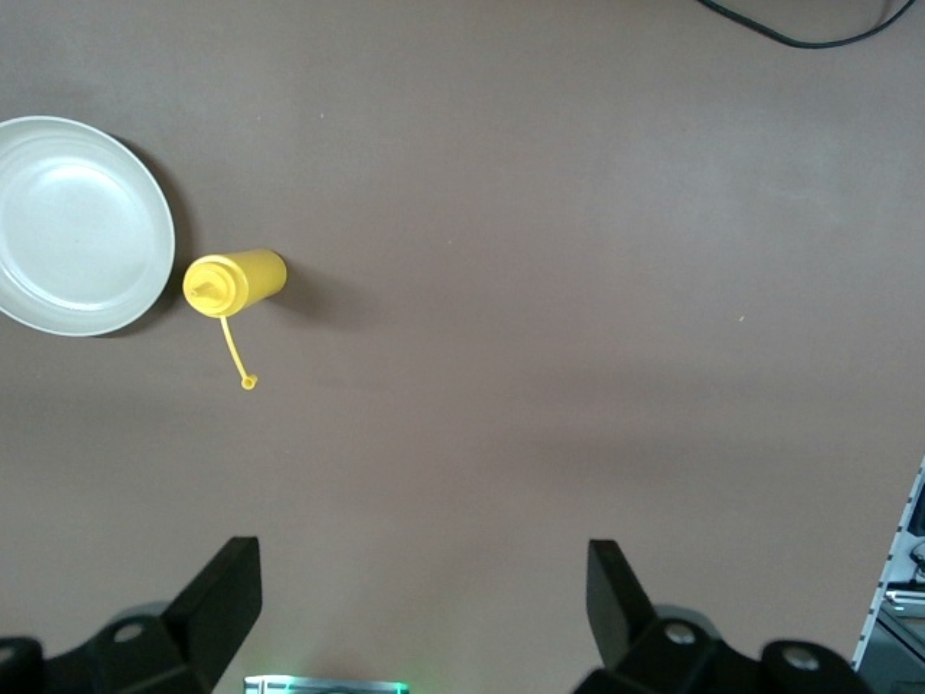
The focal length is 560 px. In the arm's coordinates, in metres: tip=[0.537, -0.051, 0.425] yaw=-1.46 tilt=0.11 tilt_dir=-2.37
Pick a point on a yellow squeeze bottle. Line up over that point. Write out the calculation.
Yellow squeeze bottle: at (223, 285)
Where the gripper would land: (424, 326)
Offset right in the image ~ -0.147 m
Offset up in the image ~ 0.059 m
Image right, in the arm's axes = (cos(yaw), sin(yaw)) = (cos(-1.46), sin(-1.46)) = (0.111, -0.994)
Image up, in the arm's axes = (-sin(yaw), cos(yaw)) = (0.994, 0.111)
Move = offset right * image right + offset up * image up = -0.147 * (0.111, -0.994) + 0.059 * (0.994, 0.111) = (0.042, 0.153) m
New position = tip + move = (0.537, -0.051) + (0.042, 0.153) = (0.579, 0.102) m
Length of the move = sqrt(0.042**2 + 0.153**2) = 0.159 m
Lined up before moving (within 0.02 m)? 0.159 >= 0.02, so no
